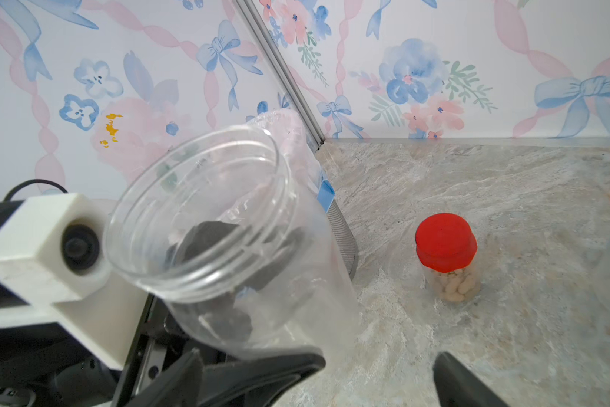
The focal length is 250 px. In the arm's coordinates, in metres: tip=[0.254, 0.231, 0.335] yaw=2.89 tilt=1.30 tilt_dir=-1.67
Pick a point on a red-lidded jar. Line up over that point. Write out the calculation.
Red-lidded jar: at (448, 258)
Spot straight below the gripper: below the image
Error right in the image ≈ 0.071 m
Error up in the image ≈ 0.158 m
Image right, in the arm's axes = (cos(yaw), sin(yaw)) = (cos(2.89), sin(2.89)) = (-0.969, 0.249)
Image up, in the arm's axes = (-sin(yaw), cos(yaw)) = (-0.249, -0.969)
Move = error right × image right + error up × image up = 0.071 × (-0.969, 0.249) + 0.158 × (-0.249, -0.969) = (-0.108, -0.135) m
Target = tip + move = (0.254, 0.231) + (-0.108, -0.135) = (0.146, 0.096) m
Length of the move = √((-0.108)² + (-0.135)²) = 0.173 m
Lined up before the move (within 0.02 m)? 0.173 ≥ 0.02, so no
